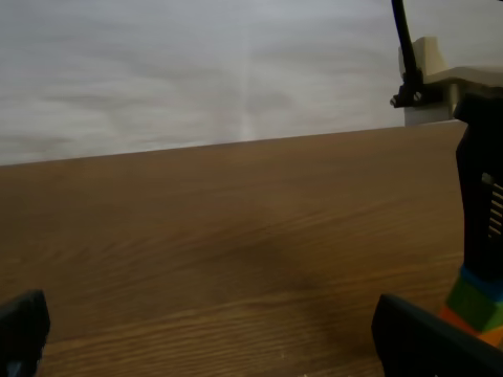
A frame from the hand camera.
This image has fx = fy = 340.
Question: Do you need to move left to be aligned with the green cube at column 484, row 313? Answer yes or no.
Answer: no

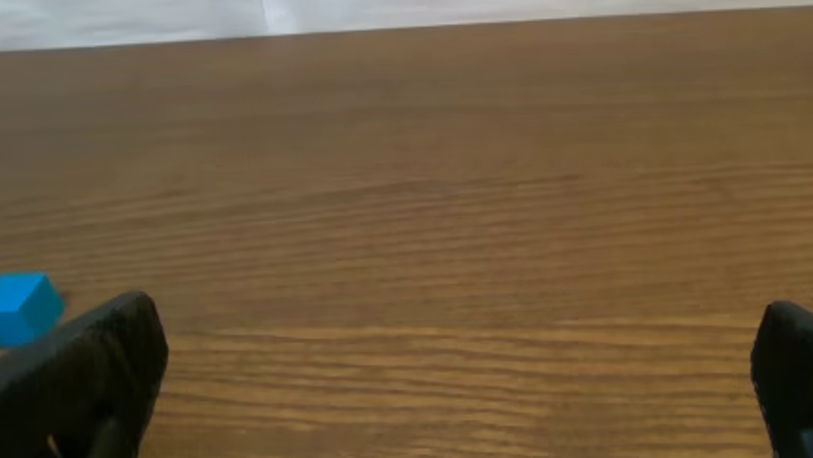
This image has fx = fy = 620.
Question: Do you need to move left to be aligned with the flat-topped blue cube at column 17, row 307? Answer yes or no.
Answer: yes

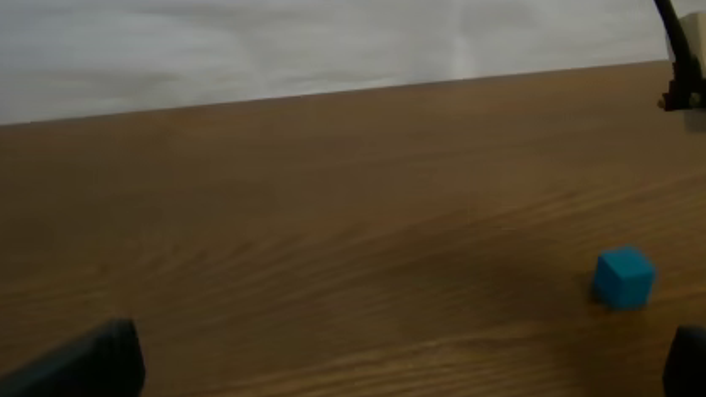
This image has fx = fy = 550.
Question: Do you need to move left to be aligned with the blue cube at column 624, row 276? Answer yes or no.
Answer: no

